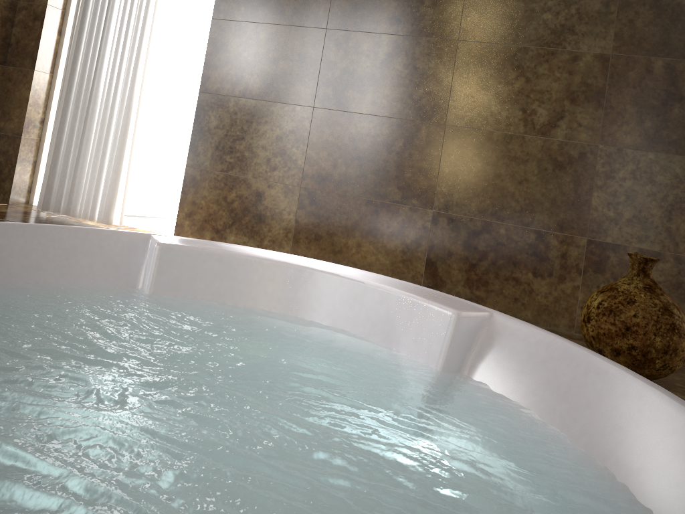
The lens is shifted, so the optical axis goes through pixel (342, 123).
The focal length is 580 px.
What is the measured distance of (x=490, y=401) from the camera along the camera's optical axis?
115 cm

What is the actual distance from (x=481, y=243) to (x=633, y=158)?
65cm

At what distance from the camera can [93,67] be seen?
288 cm

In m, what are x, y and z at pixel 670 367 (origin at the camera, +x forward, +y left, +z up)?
(1.23, -0.70, -0.52)

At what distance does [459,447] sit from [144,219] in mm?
2838

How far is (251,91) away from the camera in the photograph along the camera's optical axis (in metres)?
2.67

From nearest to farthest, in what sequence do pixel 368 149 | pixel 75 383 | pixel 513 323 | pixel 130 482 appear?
pixel 130 482, pixel 75 383, pixel 513 323, pixel 368 149

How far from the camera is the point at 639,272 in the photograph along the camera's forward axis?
132cm

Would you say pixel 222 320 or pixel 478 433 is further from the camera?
pixel 222 320

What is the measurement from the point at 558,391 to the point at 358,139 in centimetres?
149

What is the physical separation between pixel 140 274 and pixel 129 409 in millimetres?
748

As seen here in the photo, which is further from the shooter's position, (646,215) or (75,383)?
(646,215)

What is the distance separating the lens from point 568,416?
3.49ft

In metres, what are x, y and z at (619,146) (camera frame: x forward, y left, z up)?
(2.19, -1.05, -0.09)

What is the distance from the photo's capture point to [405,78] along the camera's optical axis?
246cm

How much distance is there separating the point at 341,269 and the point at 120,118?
1.68 meters

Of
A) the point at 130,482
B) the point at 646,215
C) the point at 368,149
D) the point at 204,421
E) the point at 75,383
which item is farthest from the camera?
the point at 368,149

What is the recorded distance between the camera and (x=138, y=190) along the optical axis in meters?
3.50

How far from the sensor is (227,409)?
93 centimetres

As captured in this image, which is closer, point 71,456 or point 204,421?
point 71,456

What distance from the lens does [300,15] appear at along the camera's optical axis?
2.64 m

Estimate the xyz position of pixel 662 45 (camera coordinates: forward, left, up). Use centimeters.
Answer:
(218, -121, 30)

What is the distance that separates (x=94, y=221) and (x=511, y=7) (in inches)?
85.0
